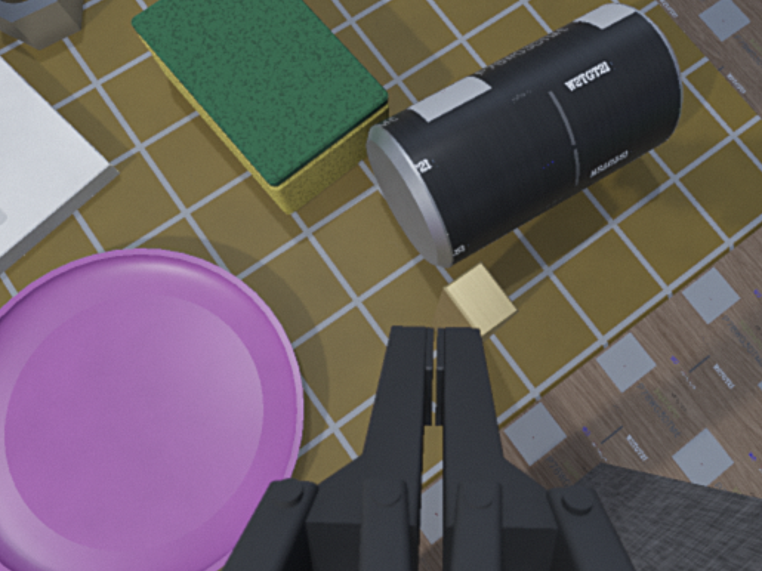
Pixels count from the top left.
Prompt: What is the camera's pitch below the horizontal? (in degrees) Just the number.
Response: 77

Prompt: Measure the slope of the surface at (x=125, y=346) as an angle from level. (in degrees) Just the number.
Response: 0

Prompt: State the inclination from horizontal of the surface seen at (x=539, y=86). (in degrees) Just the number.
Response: 6

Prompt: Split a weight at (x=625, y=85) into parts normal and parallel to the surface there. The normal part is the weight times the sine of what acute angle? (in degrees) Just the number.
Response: 69

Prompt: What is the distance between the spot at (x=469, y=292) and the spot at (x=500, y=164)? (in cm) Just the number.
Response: 6

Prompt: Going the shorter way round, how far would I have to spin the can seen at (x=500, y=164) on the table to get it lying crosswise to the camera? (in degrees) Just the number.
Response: 30

